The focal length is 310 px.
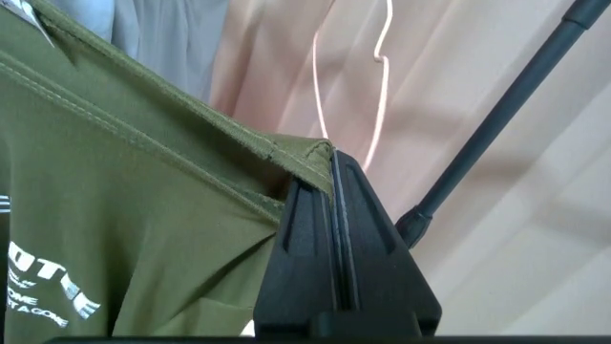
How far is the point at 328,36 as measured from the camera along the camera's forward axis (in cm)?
55.0

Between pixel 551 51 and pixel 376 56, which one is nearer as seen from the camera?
pixel 551 51

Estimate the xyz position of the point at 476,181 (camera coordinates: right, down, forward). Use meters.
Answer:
(0.321, 0.012, 0.573)

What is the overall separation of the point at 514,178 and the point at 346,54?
37.3 centimetres

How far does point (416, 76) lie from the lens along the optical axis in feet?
1.728

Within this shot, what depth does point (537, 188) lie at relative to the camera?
0.547m

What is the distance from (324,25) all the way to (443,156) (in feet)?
1.053

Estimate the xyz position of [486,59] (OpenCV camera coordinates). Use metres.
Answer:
(0.290, -0.183, 0.488)

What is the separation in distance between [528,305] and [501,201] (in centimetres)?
25.4

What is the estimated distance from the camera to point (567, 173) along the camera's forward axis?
20.57 inches

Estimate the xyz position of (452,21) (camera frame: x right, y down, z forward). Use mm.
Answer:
(233, -240, 480)

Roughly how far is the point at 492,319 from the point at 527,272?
0.147 metres

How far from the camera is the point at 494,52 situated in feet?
1.577

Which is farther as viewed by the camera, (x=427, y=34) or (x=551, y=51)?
(x=427, y=34)

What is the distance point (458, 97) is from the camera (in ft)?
1.713

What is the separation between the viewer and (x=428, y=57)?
0.510m

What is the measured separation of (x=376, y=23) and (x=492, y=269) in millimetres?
534

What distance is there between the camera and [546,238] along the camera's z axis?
57.6cm

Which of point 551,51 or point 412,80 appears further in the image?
point 412,80

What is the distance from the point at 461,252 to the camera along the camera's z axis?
63.8 centimetres

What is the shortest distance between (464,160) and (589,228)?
0.435m
